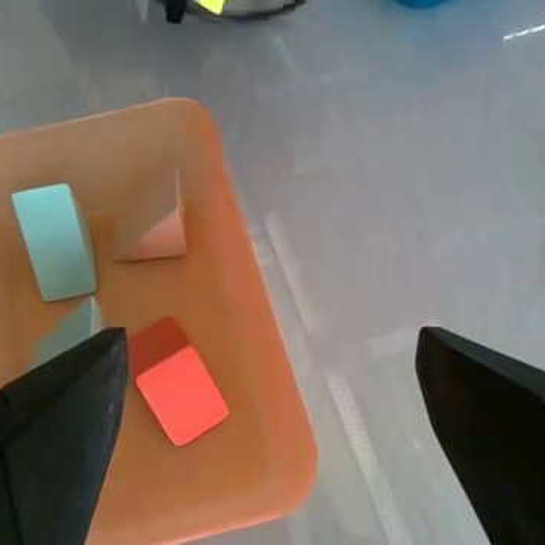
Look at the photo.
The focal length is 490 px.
Project the centers of the pale block at (150,224) and the light-blue block at (56,233) onto the image's horizontal axis. Which end of the resulting interval, left or right, comes from the pale block at (150,224)?
right
When passing the pale block at (150,224) over to the light-blue block at (56,233), does the object travel rightward in the photo?
no
